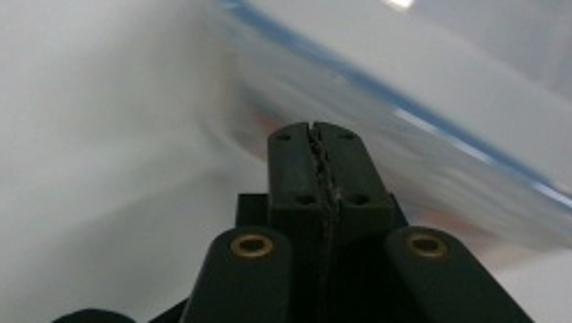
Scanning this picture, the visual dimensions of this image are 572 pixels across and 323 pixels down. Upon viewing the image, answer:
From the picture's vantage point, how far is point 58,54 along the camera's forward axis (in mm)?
167

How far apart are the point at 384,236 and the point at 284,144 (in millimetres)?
30

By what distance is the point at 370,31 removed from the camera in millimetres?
199

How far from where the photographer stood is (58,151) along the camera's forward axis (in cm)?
15.2

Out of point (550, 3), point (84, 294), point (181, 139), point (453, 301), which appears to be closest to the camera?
point (453, 301)

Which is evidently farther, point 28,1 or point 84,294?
point 28,1

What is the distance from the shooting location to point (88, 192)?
5.87 inches

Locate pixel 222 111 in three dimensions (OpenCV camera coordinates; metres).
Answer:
(-0.022, -0.017, 0.171)

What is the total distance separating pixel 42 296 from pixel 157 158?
52 mm

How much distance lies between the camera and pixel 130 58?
0.566 feet

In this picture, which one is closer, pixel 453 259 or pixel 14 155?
pixel 453 259

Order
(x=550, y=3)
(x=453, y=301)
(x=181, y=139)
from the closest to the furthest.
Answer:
(x=453, y=301) < (x=181, y=139) < (x=550, y=3)

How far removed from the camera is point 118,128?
0.526ft

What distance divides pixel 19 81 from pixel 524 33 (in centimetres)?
19.9

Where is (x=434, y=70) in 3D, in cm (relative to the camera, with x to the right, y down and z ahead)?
(5.7, -3.5, 19.6)

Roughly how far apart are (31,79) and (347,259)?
13.0 centimetres

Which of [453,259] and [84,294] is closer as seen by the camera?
[453,259]

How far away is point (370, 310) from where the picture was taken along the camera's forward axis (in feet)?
0.270

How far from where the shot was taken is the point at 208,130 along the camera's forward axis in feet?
0.549

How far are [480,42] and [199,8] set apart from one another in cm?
11.5

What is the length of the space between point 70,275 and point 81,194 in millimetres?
24

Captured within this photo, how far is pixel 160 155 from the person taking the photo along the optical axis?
0.524 feet

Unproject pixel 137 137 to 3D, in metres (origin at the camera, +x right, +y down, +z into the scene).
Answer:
(-0.048, -0.008, 0.160)
